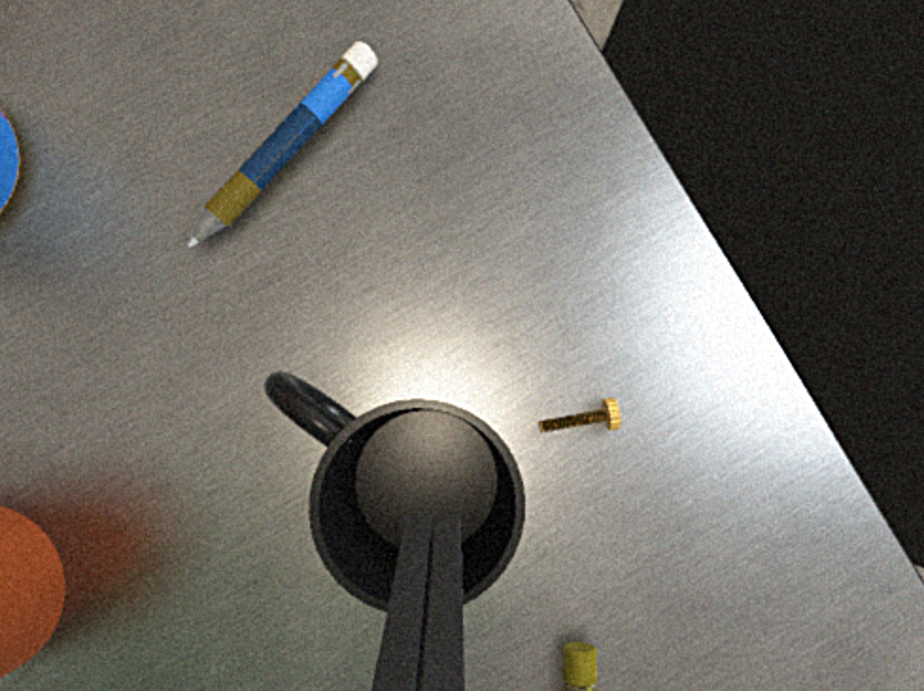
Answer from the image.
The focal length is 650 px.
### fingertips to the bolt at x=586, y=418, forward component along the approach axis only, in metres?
0.131 m

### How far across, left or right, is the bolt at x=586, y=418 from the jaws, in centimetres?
right 5.6 cm

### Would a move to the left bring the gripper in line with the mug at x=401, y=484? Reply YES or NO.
YES

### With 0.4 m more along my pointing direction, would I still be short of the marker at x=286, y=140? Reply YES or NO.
NO

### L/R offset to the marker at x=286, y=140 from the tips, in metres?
left 0.074 m

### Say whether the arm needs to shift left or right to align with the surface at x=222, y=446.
left

